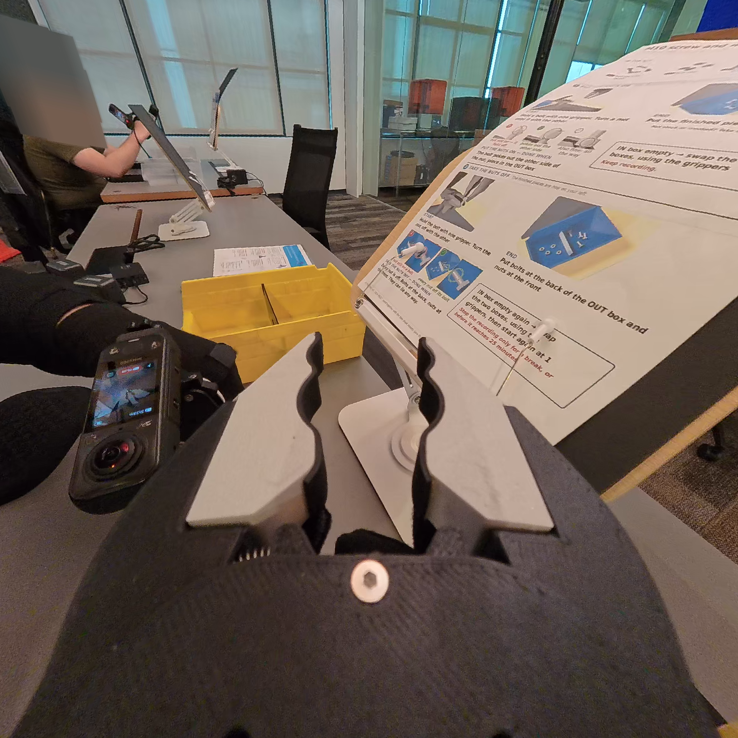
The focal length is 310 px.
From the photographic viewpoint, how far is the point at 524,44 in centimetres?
463.3

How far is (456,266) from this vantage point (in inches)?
11.81

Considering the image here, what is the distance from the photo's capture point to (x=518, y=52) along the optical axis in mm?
4670

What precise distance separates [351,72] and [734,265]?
554.9cm

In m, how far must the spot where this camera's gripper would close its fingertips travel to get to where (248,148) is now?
5.351

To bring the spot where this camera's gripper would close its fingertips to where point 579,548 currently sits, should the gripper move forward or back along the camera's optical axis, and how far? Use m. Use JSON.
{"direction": "back", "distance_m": 0.095}

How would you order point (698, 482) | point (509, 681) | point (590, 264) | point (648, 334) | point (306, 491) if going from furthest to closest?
point (698, 482)
point (590, 264)
point (648, 334)
point (306, 491)
point (509, 681)

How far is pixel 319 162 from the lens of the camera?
4.983 ft

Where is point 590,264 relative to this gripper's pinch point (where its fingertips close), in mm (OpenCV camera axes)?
(156, -59, 67)

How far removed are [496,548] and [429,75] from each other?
6.144 metres

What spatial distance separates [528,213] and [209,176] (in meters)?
2.232

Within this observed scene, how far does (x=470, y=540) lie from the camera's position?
0.065m

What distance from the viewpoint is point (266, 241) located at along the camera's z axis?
3.635ft

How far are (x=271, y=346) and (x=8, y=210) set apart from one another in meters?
1.960

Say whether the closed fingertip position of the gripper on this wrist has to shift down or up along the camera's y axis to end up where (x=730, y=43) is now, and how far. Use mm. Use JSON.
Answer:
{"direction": "up", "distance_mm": 292}

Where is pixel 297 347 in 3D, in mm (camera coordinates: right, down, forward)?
(-28, -8, 121)

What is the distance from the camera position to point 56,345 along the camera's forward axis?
0.874 feet

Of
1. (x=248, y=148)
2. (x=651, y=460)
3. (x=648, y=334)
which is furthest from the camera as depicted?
(x=248, y=148)

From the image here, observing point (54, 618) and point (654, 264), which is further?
point (54, 618)

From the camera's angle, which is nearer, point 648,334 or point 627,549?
point 627,549

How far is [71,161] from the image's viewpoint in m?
1.614

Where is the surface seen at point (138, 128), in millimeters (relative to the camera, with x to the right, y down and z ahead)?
(-1173, -1228, 1578)

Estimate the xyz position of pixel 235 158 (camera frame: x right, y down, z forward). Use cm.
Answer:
(-181.9, -288.0, 422.9)

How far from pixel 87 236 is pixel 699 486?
94.88 inches

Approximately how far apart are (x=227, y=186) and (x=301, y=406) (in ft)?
6.533

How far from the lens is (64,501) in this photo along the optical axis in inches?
13.48

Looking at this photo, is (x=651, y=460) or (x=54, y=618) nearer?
(x=651, y=460)
